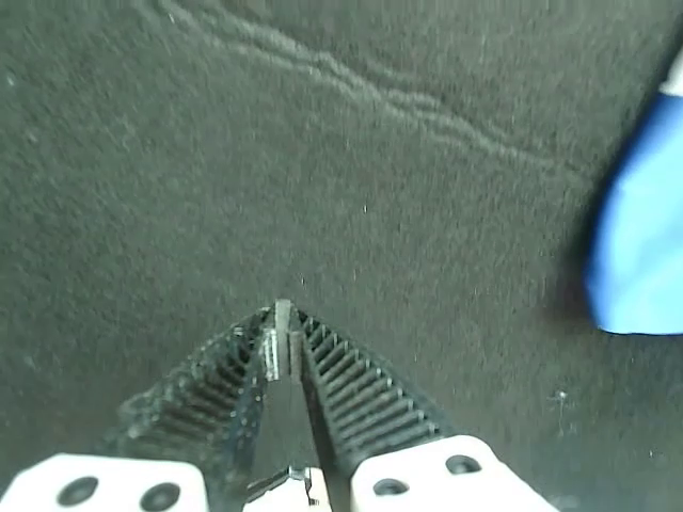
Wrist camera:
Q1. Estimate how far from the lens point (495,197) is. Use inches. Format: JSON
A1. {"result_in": 9.0}

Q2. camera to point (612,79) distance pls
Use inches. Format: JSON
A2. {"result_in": 8.4}

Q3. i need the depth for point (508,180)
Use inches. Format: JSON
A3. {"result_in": 9.0}

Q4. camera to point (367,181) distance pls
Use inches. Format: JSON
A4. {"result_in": 8.5}

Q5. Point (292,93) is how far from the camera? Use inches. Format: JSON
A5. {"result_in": 8.1}

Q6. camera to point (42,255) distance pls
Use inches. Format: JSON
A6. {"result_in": 8.9}

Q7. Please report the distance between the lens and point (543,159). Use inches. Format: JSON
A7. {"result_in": 8.9}

